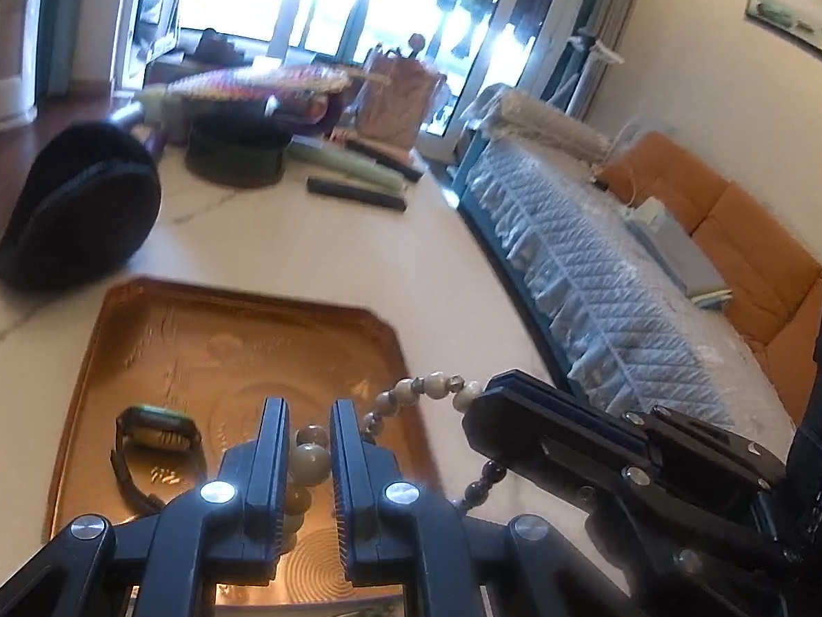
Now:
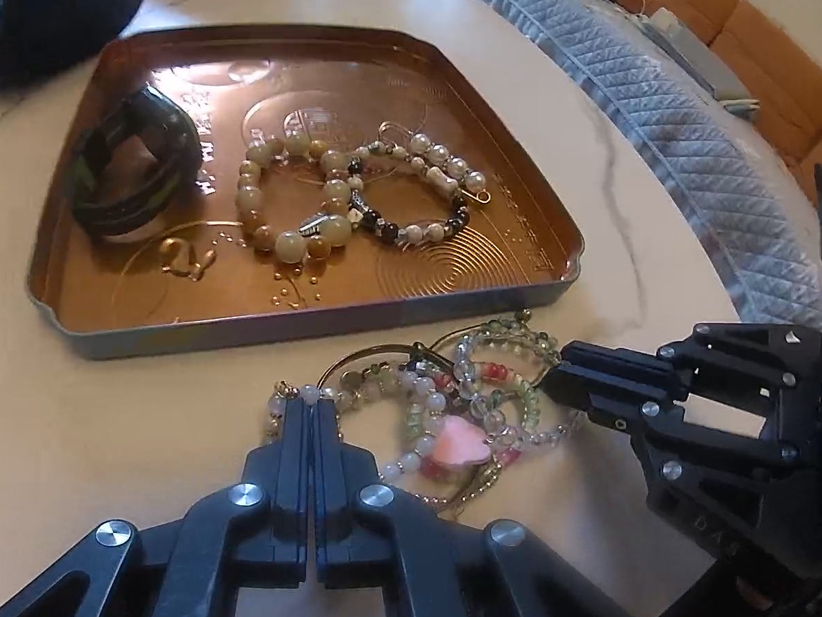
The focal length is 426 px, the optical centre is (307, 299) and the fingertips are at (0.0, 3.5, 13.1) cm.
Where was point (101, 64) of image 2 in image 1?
[105, 306]
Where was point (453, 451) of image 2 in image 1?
out of view
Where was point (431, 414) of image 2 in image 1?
out of view
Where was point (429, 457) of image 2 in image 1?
out of view
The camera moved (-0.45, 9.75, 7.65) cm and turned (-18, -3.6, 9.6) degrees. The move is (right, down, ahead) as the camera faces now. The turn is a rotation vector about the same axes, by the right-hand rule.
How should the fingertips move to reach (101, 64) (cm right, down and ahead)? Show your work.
Match in image 1: (105, 306)
Lens distortion: too large to triangulate
Estimated depth ≈ 23.5 cm
Right of the camera ≈ -14.1 cm
Down from the camera ≈ -16.2 cm
From the fingertips = (right, down, depth) - fingertips = (-14.1, -16.2, 23.5) - (0.0, 3.5, 13.1) = (-14.1, -19.7, 10.4) cm
Between the fingers? no
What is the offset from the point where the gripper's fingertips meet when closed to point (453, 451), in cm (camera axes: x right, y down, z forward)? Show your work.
Match in image 1: out of view, so can't triangulate
Estimated depth ≈ 13.1 cm
Right of the camera ≈ 4.9 cm
Down from the camera ≈ 5.1 cm
From the fingertips = (right, down, depth) - fingertips = (4.9, 5.1, 13.1) - (0.0, 3.5, 13.1) = (4.9, 1.6, 0.0) cm
Between the fingers? maybe
